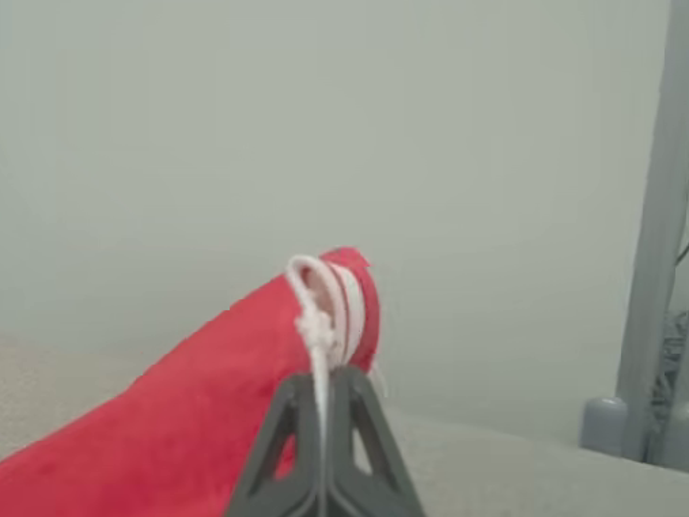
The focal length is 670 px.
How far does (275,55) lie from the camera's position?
0.648 m

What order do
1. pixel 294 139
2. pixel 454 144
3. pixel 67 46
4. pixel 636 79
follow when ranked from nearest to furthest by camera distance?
pixel 636 79 < pixel 454 144 < pixel 294 139 < pixel 67 46

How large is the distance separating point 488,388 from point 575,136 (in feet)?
0.874

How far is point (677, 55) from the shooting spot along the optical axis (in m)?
0.525

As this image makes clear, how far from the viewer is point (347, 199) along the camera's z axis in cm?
67.4

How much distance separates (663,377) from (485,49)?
1.119ft

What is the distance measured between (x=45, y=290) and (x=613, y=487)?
785 millimetres

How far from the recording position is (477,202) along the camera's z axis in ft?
2.045

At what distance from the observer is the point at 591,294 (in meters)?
0.616

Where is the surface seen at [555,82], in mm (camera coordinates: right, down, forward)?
(168, -140, 563)

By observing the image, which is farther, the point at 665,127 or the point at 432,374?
the point at 432,374

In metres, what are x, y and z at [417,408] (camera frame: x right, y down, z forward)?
(0.080, 0.166, 0.735)

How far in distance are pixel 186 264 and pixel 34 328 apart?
1.041ft

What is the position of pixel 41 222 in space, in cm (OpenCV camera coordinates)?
(-38.9, -4.6, 85.4)

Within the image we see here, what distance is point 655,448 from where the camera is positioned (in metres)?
0.648

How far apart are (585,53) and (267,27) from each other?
279 millimetres

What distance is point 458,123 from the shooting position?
0.605 meters

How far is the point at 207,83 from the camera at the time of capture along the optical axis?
68.7cm

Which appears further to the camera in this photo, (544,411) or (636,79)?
(544,411)

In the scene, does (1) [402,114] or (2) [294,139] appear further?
(2) [294,139]

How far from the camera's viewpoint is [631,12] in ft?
1.719

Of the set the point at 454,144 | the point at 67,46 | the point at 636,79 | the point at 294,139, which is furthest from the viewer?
the point at 67,46

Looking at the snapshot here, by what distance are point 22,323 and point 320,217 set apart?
52.9 cm
